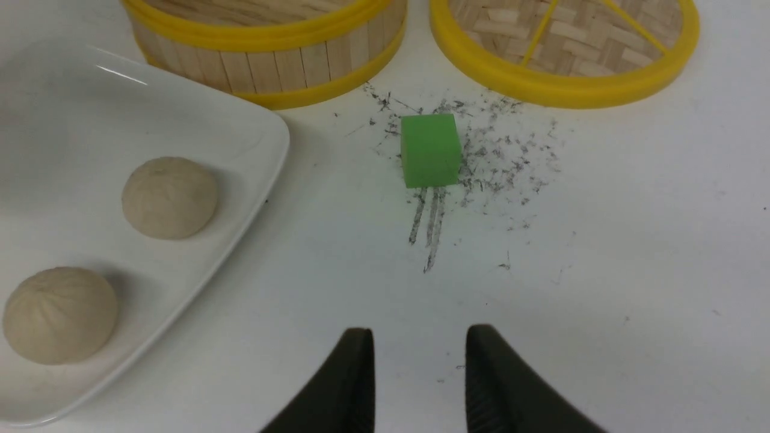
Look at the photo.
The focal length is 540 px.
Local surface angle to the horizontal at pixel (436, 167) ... 89 degrees
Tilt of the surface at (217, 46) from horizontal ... 84 degrees
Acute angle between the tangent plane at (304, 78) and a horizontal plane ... 89 degrees
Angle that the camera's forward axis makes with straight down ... 36 degrees
